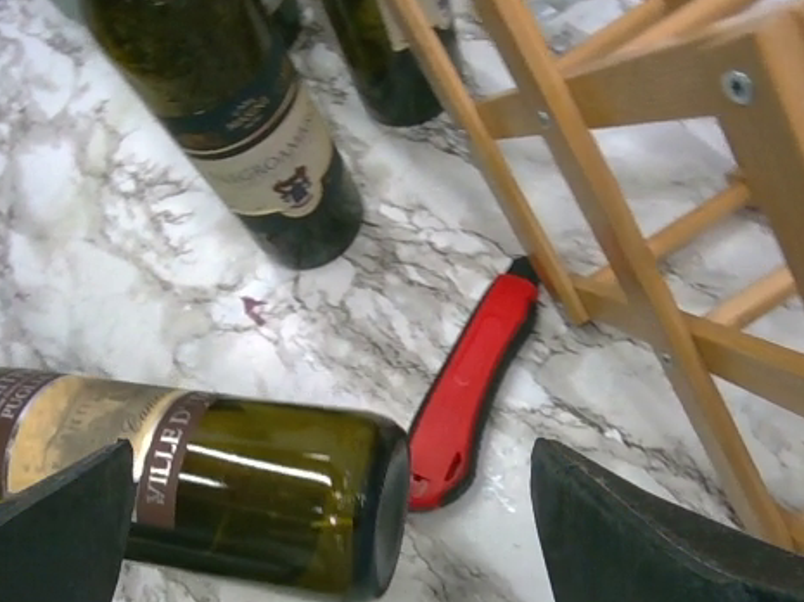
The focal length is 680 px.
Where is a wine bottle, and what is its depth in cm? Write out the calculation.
Location: (275, 493)
Edges: (137, 560), (169, 390)
Span in pixels = √((169 − 137)² + (560 − 390)²) = 173 px
Actual span ≈ 6.4 cm
Distance from the camera = focal length × actual span / span in pixels = 680 × 6.4 / 173 = 25.2 cm
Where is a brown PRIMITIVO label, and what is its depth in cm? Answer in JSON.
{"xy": [33, 424], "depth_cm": 25.8}
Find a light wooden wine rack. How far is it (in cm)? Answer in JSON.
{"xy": [687, 54], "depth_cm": 15.2}
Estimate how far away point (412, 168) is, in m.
0.446
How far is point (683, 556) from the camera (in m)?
0.082
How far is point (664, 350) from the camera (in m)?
0.261
